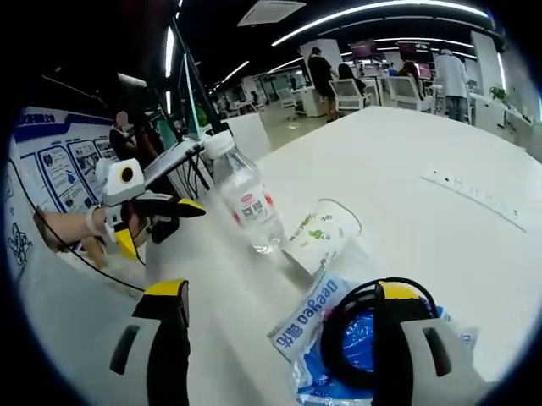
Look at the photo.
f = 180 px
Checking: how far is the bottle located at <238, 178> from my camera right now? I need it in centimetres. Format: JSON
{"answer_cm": 18.8}

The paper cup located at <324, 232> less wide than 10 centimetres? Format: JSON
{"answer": true}

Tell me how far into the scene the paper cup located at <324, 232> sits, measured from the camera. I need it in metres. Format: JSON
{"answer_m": 0.185}

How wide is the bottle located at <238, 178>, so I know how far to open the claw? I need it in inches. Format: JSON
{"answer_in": 1.9}

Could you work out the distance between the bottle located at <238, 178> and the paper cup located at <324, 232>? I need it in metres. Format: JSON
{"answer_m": 0.109}

